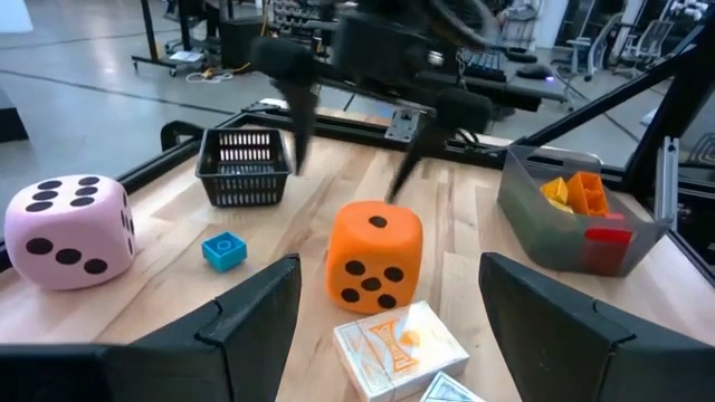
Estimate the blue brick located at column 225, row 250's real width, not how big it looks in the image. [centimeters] 3.7 cm
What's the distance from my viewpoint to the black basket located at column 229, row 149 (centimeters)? 55.6 cm
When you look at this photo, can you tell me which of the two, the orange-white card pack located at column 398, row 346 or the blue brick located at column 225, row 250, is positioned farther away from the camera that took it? the blue brick
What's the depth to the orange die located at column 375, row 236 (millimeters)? 306 mm
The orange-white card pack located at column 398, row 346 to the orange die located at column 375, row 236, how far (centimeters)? 9.0 cm
